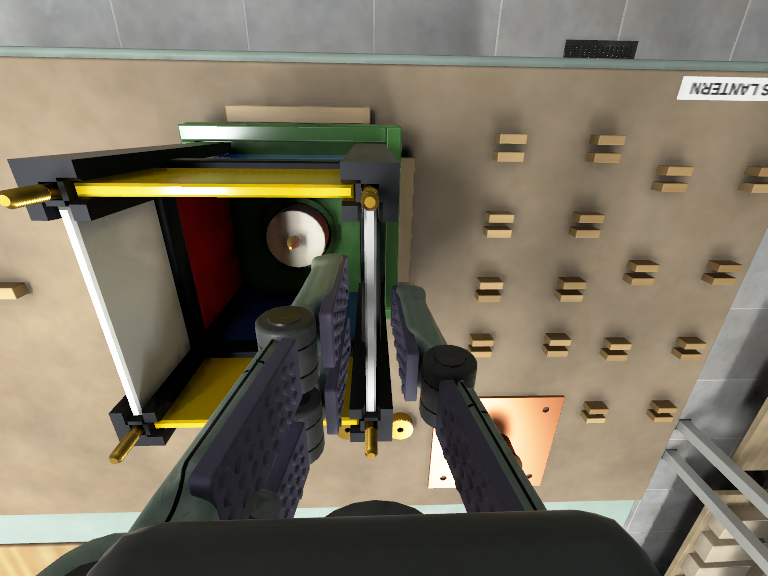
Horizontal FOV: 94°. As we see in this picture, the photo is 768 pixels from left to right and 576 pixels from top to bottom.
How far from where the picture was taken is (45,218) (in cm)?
11.1

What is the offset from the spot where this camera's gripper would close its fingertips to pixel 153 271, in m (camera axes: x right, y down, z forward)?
(-0.095, -0.021, 0.023)

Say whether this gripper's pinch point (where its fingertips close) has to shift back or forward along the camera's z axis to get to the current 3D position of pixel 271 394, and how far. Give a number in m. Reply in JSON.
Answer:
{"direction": "back", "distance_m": 0.063}

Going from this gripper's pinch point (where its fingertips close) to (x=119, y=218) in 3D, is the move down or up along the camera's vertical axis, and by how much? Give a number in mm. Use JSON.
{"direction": "up", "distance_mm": 40}

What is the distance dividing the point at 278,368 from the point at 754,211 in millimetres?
387

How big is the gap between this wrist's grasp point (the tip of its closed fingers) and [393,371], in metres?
0.214

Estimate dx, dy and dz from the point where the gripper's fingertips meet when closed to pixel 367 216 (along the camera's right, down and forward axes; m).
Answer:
(0.000, -0.037, -0.016)

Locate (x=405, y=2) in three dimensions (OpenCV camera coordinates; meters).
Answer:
(0.056, -0.739, 0.925)

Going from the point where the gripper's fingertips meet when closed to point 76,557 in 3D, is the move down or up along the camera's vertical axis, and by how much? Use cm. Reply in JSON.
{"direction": "down", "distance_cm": 1.6}

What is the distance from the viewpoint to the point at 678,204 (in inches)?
10.98

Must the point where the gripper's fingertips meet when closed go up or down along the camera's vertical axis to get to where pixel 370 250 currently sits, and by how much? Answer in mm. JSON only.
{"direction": "up", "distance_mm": 27}

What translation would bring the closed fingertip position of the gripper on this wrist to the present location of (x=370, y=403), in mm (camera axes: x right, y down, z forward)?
(-1, 34, 16)

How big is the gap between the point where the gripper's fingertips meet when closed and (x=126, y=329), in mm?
94

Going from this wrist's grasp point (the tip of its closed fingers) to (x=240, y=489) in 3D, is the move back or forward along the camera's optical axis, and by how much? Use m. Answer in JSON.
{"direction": "back", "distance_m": 0.073}

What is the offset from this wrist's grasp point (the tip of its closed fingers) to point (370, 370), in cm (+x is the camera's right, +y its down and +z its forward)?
(0.0, 1.8, 0.9)

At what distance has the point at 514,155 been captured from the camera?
24.8 cm

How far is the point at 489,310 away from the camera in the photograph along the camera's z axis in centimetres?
31.2

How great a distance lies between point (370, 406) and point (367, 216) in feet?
0.261

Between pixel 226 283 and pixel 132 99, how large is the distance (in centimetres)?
13.8

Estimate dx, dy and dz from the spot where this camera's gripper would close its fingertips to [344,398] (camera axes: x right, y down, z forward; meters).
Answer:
(-0.013, 0.036, 0.030)
